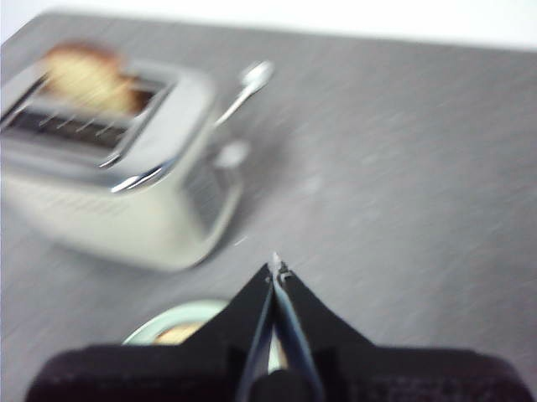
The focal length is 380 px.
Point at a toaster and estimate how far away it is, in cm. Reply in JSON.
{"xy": [131, 190], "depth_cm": 32.9}
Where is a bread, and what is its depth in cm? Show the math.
Location: (82, 73)
Edges: (42, 64), (132, 86)
Apparent span = √((132 - 42)² + (86 - 64)²) = 93 px
Actual span ≈ 9.5 cm
Depth = focal length · actual span / apparent span = 380 · 9.5 / 93 = 38.8 cm
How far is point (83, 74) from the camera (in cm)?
37.9
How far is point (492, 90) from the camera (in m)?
0.576
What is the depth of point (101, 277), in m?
0.481
